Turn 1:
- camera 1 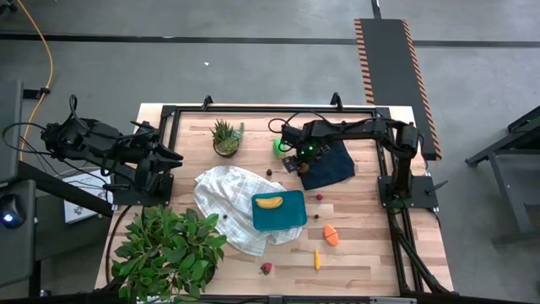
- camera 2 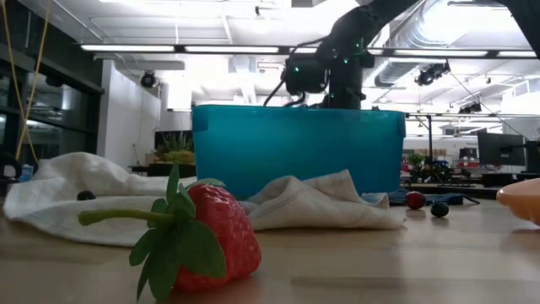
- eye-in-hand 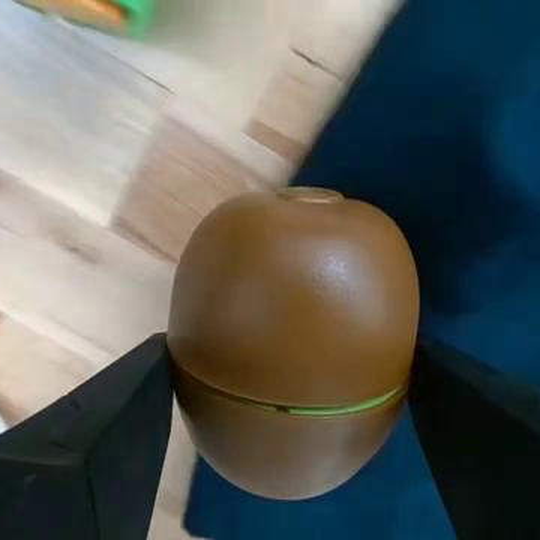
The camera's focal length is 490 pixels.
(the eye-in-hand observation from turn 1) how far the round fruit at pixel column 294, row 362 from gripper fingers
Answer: My estimate: 1.0in.
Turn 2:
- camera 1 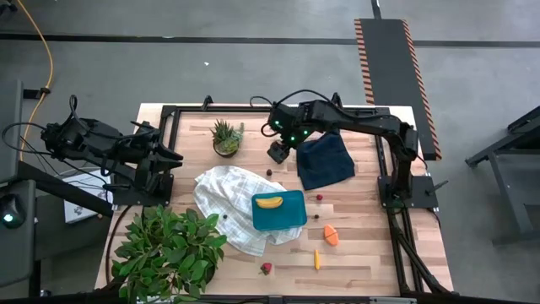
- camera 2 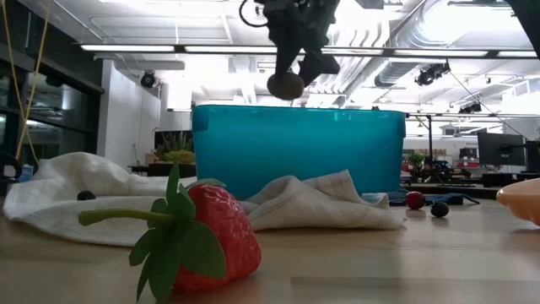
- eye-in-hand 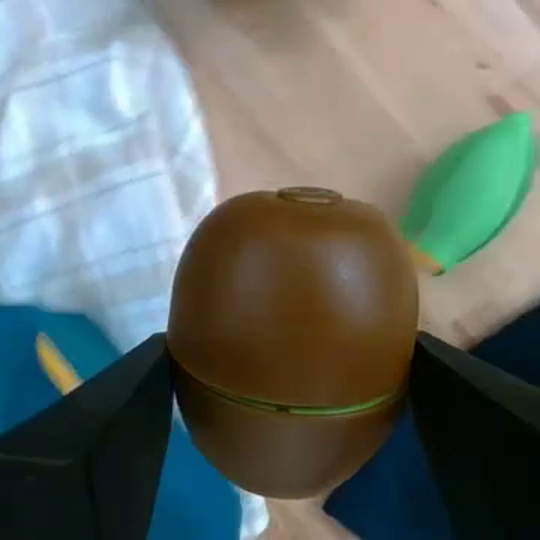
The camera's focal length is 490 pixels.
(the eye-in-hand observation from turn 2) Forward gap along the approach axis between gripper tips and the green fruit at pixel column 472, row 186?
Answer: 5.4in.
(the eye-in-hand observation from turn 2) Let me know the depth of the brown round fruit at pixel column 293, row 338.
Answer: 3.3in, roughly.
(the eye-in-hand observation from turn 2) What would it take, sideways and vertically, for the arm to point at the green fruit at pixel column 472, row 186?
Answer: Roughly 3.8in right and 0.5in up.
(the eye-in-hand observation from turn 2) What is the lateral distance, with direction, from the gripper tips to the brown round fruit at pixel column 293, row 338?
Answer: For the brown round fruit at pixel column 293, row 338: 0.1in left.
